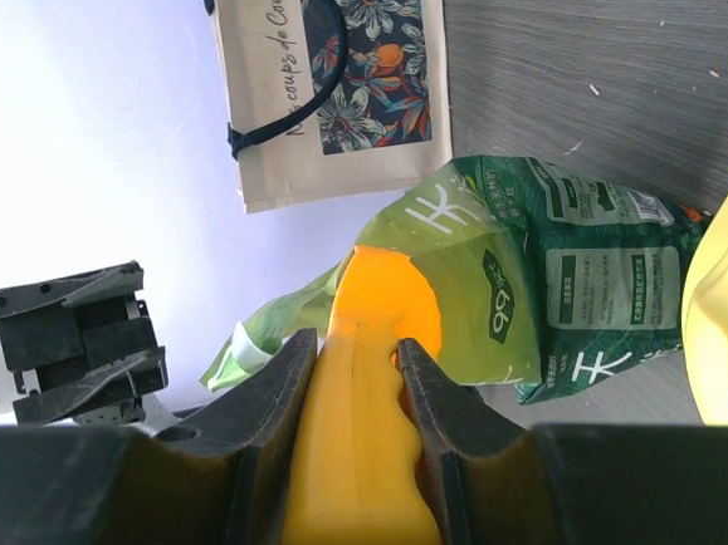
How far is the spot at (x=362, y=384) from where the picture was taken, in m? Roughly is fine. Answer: 0.11 meters
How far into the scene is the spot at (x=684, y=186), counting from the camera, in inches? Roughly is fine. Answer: 11 inches
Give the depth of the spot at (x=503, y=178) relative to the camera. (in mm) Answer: 280 millimeters
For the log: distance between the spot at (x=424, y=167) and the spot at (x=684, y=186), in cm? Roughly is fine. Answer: 35 centimeters
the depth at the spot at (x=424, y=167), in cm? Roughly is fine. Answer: 61 centimeters
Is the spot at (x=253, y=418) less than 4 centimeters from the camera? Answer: no
